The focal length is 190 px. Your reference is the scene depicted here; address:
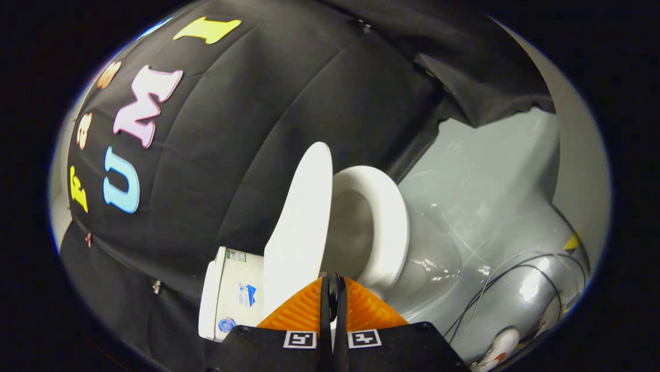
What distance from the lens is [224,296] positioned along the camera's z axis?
364mm

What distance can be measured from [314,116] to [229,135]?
0.320m

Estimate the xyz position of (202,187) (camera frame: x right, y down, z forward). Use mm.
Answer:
(-513, -6, 661)

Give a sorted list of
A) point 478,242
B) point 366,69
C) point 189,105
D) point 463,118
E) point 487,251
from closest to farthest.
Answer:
point 487,251 → point 478,242 → point 189,105 → point 366,69 → point 463,118

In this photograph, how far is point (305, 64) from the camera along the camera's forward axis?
56.7 centimetres

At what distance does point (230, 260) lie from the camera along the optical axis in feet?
1.589

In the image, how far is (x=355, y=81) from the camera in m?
0.643

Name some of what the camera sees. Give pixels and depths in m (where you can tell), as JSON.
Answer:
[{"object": "white seat ring", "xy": [390, 218]}, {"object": "white ceramic toilet", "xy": [423, 266]}, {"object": "white oval toilet lid", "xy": [299, 230]}, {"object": "grey glossy floor", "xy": [482, 183], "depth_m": 0.546}]

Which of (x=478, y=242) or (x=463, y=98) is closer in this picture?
(x=478, y=242)

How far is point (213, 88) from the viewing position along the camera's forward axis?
20.29 inches

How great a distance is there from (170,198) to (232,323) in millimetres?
648

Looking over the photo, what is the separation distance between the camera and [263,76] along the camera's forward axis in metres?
0.551

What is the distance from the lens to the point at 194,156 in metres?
0.601

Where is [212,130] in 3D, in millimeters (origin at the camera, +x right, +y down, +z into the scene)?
(-424, -243, 585)

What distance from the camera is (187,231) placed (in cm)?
70.8

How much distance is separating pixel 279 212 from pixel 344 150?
0.406m

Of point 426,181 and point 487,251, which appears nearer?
point 487,251

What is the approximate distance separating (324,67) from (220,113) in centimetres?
41.6
